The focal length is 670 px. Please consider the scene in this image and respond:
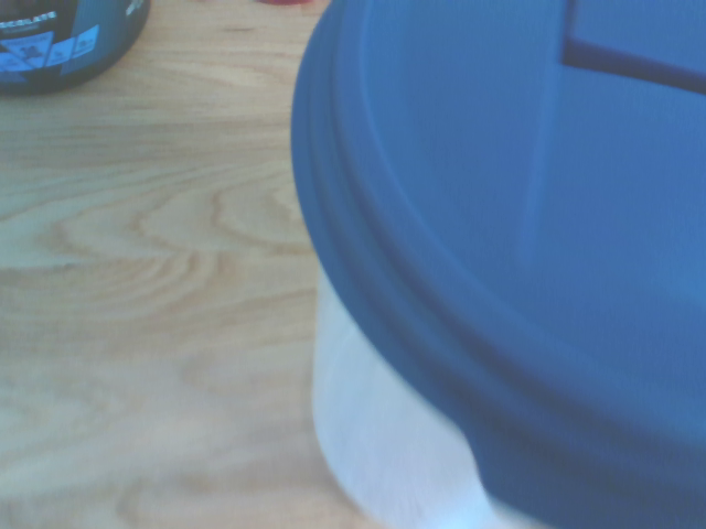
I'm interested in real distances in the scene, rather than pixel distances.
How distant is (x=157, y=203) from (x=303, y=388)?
0.121 meters

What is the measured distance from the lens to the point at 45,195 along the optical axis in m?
0.333

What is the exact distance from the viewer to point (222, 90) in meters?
0.374

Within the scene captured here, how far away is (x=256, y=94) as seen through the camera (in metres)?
0.376

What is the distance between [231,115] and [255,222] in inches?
2.71

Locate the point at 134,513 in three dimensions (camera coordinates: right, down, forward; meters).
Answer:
(-0.088, 0.103, 0.271)

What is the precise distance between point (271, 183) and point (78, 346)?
122 mm

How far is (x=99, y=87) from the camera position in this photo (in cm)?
36.6

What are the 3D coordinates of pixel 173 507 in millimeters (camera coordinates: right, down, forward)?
(-73, 101, 274)

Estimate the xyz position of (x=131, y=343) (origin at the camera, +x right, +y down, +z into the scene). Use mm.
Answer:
(-100, 38, 303)

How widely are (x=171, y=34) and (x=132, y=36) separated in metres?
0.027

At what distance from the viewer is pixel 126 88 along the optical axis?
1.205ft

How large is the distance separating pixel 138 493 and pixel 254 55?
24.3 centimetres

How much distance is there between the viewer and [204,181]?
1.136 feet

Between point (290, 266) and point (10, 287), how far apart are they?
0.128 m

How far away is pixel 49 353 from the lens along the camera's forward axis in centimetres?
29.7

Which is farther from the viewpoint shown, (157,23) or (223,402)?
(157,23)

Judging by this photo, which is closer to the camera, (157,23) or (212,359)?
(212,359)

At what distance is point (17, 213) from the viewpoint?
0.327m

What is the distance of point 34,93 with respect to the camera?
0.353m
